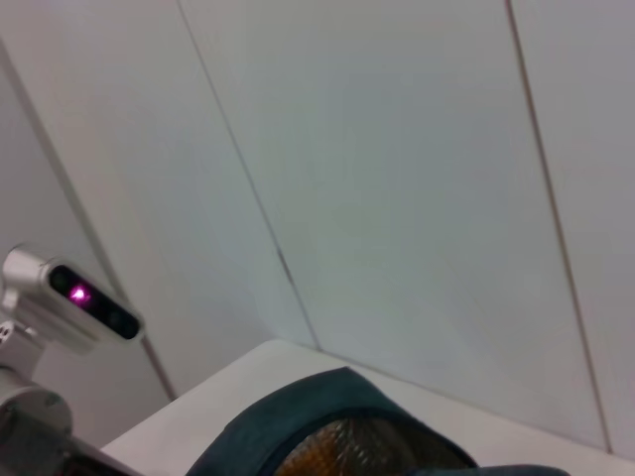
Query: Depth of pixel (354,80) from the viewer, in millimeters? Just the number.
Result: 491
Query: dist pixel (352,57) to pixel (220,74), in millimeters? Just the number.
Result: 199
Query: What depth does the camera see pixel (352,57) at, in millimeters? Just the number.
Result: 481
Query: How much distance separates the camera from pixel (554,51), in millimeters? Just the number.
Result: 360
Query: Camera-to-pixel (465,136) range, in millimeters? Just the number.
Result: 438
